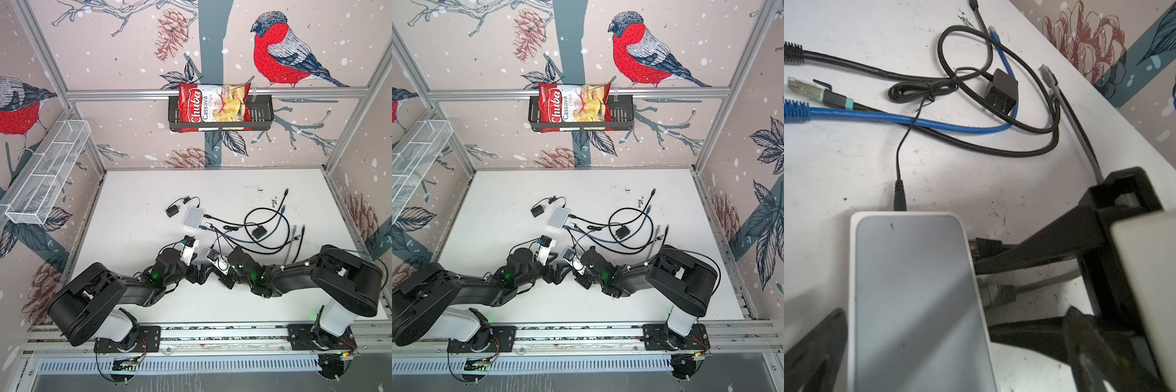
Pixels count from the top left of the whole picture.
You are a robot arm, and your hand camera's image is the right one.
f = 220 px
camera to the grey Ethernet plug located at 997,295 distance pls 14.0 cm
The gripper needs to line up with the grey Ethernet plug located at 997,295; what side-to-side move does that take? 2.9 cm right
